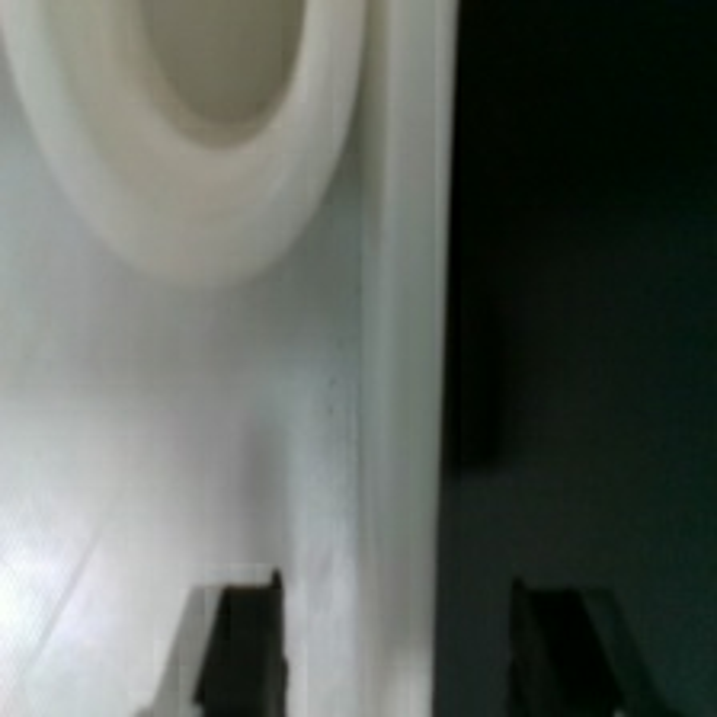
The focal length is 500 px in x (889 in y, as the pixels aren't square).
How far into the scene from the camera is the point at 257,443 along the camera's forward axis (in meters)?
0.088

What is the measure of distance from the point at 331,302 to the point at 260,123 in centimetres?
2.0

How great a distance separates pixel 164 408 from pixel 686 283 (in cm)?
9.4

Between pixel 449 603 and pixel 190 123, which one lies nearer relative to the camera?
pixel 190 123

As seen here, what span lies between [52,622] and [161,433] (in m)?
0.030

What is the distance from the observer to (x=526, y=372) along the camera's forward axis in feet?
0.308

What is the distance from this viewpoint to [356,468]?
9.3 cm

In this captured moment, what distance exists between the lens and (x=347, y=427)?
9.0cm

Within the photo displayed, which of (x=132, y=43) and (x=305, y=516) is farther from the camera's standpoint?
(x=305, y=516)

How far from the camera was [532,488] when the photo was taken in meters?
0.100

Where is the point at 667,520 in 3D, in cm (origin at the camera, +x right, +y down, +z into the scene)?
(6.3, 2.0, 10.6)

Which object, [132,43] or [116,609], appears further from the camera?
[116,609]

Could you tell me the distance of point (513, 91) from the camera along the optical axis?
82 millimetres

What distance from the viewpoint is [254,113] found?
77 mm

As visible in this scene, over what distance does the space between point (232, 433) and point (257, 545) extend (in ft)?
0.044

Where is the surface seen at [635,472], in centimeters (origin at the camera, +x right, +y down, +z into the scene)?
(5.5, 1.3, 10.2)

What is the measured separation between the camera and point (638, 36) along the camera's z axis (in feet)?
0.272

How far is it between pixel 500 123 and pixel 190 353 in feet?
0.182

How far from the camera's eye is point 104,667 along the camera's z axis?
3.73 inches

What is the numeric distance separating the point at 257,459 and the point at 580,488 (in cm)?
6.3

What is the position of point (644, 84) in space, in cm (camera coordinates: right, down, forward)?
(4.7, -2.5, 8.5)
